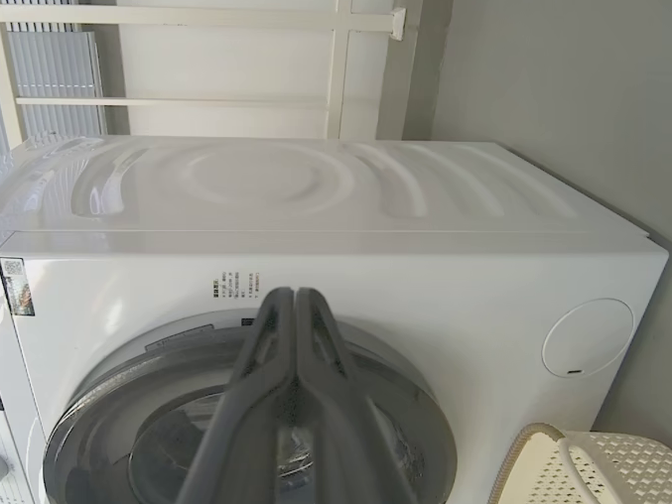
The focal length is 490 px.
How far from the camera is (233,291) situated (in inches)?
18.09

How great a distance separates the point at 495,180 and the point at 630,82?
18.3 cm

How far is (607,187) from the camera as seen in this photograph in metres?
0.626

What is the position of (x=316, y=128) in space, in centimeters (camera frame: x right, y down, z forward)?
(-4.9, -31.3, 121.4)

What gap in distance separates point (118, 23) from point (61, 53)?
18.7 cm

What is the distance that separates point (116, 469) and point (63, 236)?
0.923 ft

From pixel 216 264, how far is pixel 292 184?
0.190 metres

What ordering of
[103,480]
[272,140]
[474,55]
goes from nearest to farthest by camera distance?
[103,480], [272,140], [474,55]

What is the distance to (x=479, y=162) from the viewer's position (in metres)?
0.723

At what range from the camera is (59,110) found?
1.118 meters

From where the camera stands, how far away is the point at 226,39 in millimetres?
1090

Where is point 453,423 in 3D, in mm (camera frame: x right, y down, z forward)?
(133, 196, 588)

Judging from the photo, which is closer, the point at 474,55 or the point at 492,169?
the point at 492,169

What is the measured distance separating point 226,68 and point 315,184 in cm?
67.2

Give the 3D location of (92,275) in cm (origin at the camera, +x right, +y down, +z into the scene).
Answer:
(-22.4, 2.2, 42.8)

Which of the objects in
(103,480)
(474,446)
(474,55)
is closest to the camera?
(103,480)

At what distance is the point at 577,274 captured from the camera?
0.509 metres

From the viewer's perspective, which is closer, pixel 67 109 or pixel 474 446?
pixel 474 446

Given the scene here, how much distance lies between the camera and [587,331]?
54.8cm

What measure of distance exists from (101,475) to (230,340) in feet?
0.829

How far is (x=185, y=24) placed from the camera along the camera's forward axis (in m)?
1.026

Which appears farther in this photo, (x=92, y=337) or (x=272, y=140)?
(x=272, y=140)

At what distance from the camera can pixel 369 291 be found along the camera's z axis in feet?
1.583
